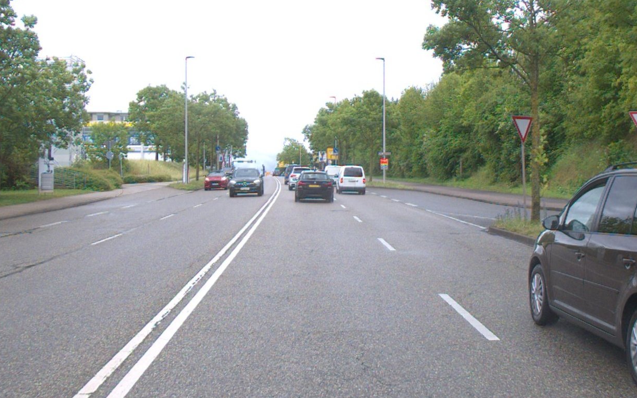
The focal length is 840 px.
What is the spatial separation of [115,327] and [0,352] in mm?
1347

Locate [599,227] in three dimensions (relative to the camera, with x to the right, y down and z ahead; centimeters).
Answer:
(248, 24, 737)

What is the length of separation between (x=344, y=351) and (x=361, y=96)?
68873 mm

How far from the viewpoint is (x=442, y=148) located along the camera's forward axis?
6822cm

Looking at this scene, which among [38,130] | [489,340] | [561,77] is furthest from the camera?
[561,77]

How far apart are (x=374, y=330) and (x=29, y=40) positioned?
29184 millimetres

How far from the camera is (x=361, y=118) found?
72701 mm

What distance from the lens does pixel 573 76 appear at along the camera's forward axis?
133ft

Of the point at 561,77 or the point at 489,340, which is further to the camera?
the point at 561,77

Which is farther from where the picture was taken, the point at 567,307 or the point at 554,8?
the point at 554,8

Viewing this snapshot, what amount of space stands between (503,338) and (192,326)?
3054 mm

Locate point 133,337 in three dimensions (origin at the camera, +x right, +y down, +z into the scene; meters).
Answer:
(-1.74, 1.24, 7.95)

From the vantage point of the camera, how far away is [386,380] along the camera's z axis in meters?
6.43

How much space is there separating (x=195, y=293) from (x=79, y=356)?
3542 millimetres

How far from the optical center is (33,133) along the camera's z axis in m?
45.2

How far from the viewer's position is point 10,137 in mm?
39164

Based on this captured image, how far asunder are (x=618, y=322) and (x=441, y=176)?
210ft

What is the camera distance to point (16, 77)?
3192 cm

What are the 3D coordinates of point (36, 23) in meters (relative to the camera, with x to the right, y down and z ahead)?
(-11.65, -6.91, 34.42)

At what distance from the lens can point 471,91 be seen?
59.8 m

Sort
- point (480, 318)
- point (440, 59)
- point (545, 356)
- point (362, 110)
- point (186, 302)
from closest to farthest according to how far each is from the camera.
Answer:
point (545, 356), point (480, 318), point (186, 302), point (440, 59), point (362, 110)

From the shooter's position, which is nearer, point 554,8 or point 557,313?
point 557,313

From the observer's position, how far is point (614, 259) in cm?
668
